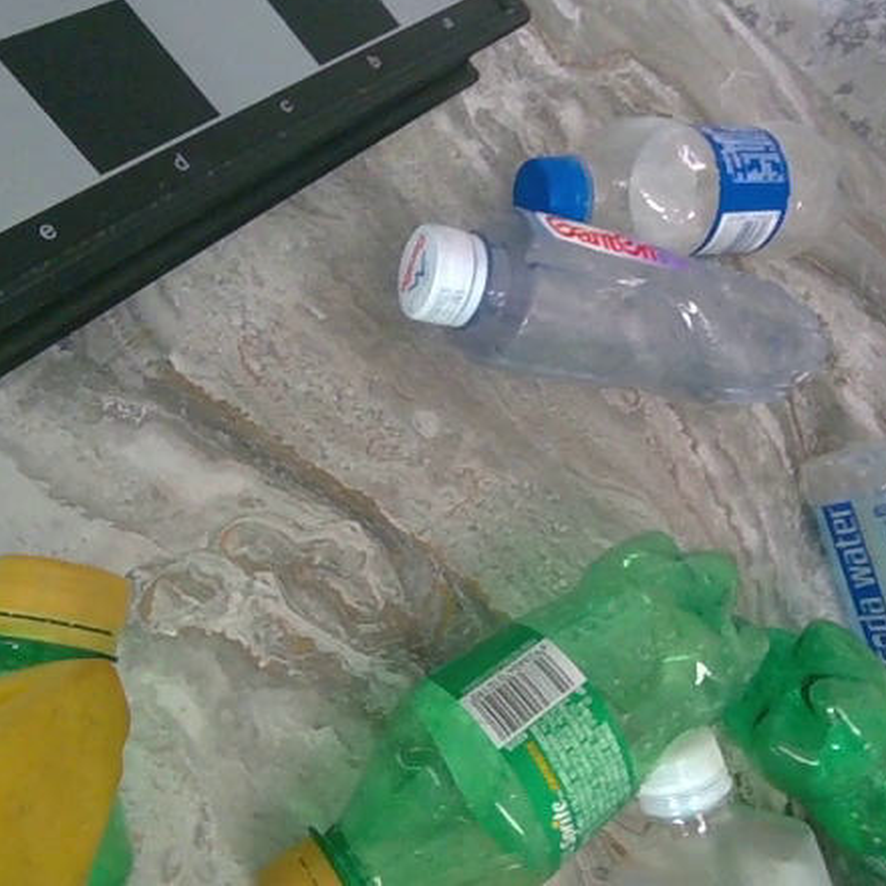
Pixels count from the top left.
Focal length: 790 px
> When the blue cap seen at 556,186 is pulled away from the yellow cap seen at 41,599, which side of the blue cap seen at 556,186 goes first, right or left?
Right
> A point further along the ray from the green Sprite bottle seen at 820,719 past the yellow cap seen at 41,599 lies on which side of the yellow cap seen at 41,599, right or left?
Left
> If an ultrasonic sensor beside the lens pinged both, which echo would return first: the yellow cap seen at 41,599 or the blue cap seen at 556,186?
The yellow cap
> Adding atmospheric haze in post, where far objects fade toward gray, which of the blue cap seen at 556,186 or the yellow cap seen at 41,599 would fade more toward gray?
The blue cap
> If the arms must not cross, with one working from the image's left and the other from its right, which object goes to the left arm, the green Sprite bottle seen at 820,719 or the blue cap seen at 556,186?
The blue cap
